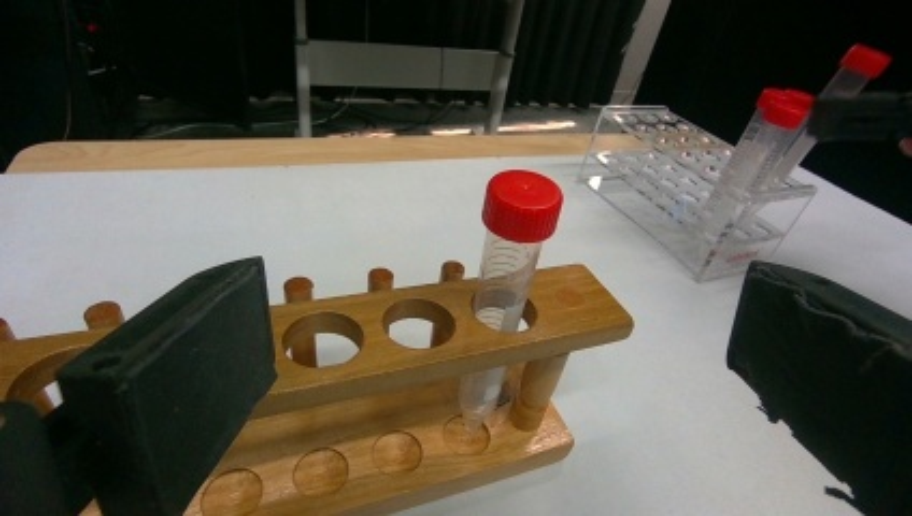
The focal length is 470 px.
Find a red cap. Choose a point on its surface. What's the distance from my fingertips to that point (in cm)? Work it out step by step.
Where the fingertips would meet: pixel (495, 290), depth ≈ 11.4 cm
Red cap: pixel (523, 198), depth ≈ 12.2 cm
Forward = object depth - fingertip depth = 12.2 - 11.4 = 0.8 cm
Right of the fingertips ≈ 0.8 cm
Down from the fingertips ≈ -2.3 cm
Distance = sqrt(forward^2 + right^2 + down^2) = sqrt(0.8^2 + 0.8^2 + (-2.3)^2) = 2.6 cm
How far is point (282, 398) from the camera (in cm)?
12.1
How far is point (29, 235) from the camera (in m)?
0.272
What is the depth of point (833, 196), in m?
0.519
